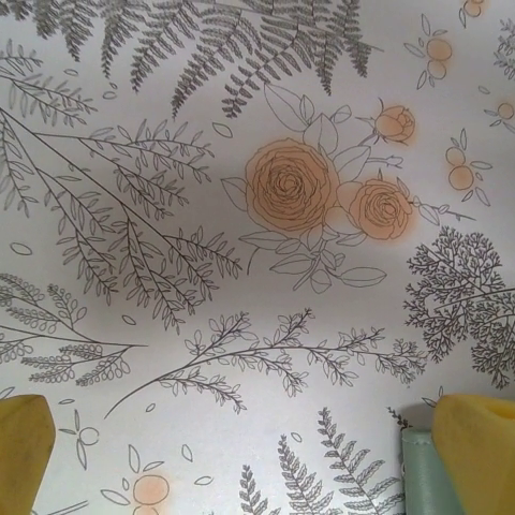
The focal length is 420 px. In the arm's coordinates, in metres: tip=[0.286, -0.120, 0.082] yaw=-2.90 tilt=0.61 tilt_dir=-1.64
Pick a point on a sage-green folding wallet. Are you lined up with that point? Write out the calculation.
Sage-green folding wallet: pixel (429, 490)
Spot straight below the gripper: (220, 369)
Gap right in the image ≈ 0.080 m
Gap up in the image ≈ -0.048 m
Image right, in the arm's axes = (cos(yaw), sin(yaw)) = (cos(-2.90), sin(-2.90)) = (-0.971, -0.239)
Image up, in the arm's axes = (-sin(yaw), cos(yaw)) = (0.239, -0.971)
Move = gap right × image right + gap up × image up = 0.080 × (-0.971, -0.239) + (-0.048) × (0.239, -0.971) = (-0.089, 0.027) m
New position = tip + move = (0.286, -0.120) + (-0.089, 0.027) = (0.197, -0.093) m
Length of the move = √((-0.089)² + 0.027²) = 0.093 m
Lined up (within 0.02 m)? 0.093 ≥ 0.02, so no
